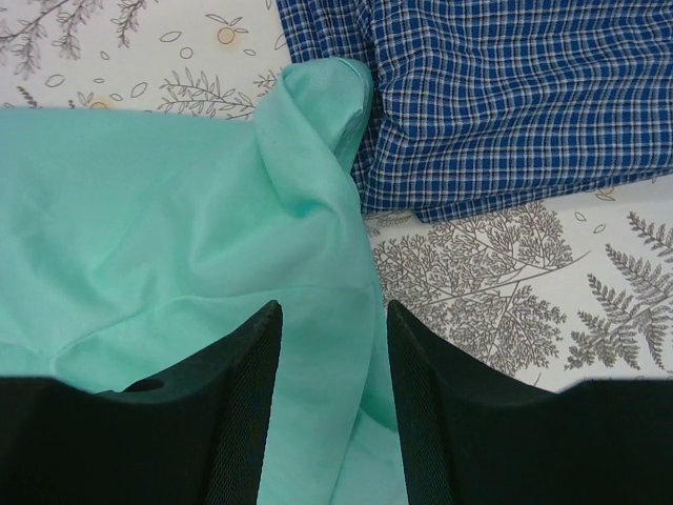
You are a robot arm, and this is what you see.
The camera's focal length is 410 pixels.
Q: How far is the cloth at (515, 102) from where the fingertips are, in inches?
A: 4.4 inches.
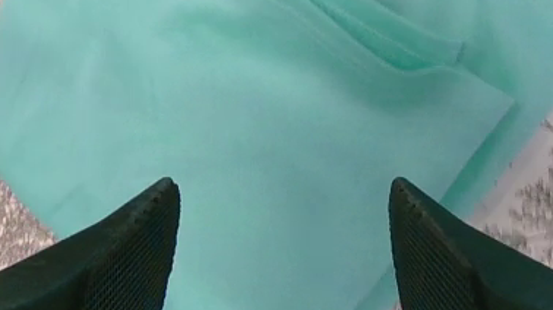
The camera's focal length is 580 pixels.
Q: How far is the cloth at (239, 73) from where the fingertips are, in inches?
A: 4.1 inches.
